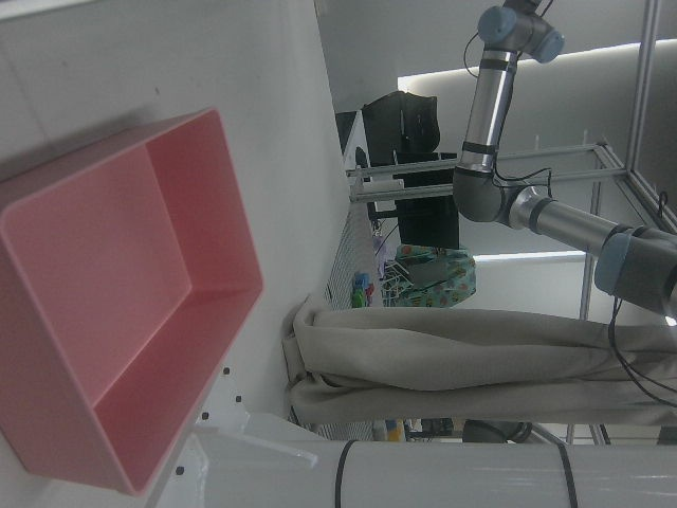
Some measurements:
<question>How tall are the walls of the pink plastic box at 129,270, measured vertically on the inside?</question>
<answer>4 in</answer>
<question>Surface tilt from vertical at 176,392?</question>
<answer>1°</answer>
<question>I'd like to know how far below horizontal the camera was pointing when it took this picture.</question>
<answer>13°</answer>
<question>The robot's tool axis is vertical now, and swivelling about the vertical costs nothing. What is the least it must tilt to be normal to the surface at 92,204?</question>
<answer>1°</answer>
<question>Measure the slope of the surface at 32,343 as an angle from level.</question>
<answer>87°</answer>
